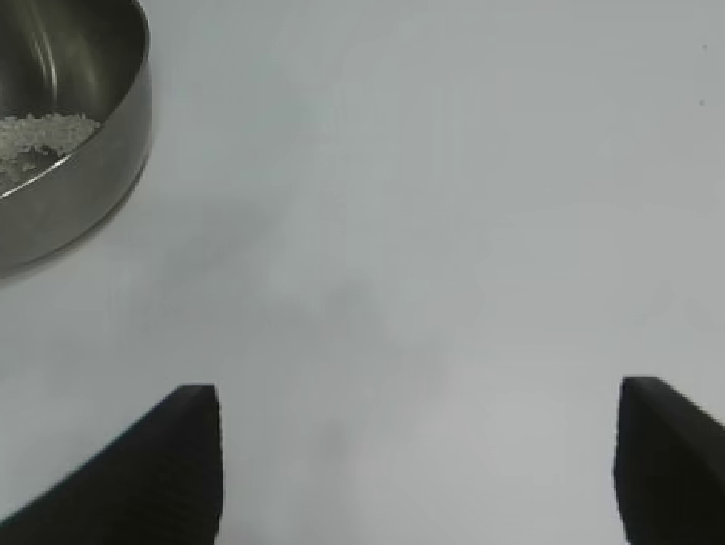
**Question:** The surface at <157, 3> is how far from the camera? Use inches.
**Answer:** 19.9 in or so.

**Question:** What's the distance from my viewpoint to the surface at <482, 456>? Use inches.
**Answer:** Around 11.7 in.

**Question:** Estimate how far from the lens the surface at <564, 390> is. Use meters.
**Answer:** It's about 0.314 m away.

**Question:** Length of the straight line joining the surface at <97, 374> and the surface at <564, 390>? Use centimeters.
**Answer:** They're about 18.8 cm apart.

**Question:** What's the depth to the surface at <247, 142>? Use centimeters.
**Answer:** Its depth is about 41.8 cm.

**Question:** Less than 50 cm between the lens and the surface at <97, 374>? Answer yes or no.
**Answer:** Yes.

